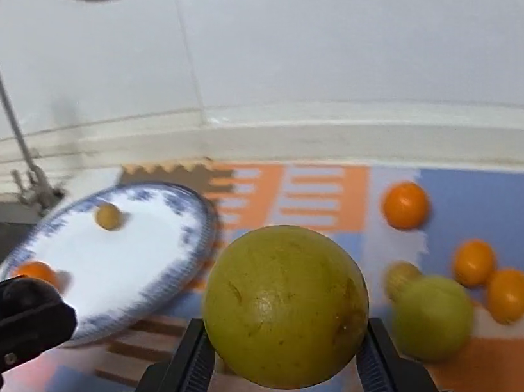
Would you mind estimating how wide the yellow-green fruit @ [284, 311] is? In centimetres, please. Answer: roughly 4.4 centimetres
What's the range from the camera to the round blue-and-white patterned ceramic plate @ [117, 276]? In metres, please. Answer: roughly 0.308 metres
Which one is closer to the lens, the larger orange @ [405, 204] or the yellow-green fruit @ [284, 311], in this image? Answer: the yellow-green fruit
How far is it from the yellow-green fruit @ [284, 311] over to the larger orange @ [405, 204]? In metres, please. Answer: roughly 0.231 metres
